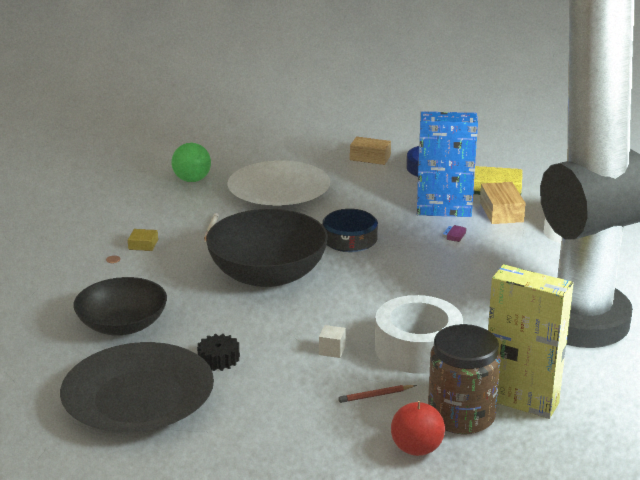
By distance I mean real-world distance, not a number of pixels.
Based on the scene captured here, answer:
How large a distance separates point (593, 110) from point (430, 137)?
16.31 inches

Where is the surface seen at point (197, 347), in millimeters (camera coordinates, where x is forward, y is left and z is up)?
(1485, 157, -138)

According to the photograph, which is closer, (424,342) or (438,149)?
(424,342)

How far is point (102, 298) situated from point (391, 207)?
0.518m

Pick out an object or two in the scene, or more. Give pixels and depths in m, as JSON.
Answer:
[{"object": "cube", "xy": [332, 341], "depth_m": 1.491}, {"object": "ball", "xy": [191, 162], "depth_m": 1.920}]

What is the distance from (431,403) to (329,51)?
1325 mm

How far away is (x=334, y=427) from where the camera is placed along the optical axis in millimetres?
1374

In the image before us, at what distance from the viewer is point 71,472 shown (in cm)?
130.4

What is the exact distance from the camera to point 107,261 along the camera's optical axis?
1722 mm

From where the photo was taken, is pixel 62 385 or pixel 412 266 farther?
pixel 412 266

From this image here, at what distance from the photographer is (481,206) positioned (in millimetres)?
1879

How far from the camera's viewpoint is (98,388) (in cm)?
143.7

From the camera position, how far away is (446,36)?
262.5 centimetres

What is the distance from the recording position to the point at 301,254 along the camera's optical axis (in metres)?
1.716

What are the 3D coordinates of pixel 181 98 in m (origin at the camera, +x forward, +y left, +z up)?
(2.298, 0.276, 0.281)

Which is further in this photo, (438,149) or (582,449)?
(438,149)

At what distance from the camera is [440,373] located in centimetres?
133.0

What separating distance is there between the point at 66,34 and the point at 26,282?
112.1cm
